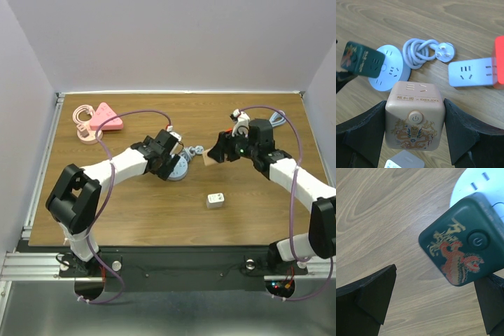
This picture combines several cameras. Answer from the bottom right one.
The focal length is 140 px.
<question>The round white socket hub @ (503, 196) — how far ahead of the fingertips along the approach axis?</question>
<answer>roughly 4 centimeters</answer>
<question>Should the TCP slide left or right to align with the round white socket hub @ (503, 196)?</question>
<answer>right</answer>
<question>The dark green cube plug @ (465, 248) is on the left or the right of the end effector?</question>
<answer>right</answer>
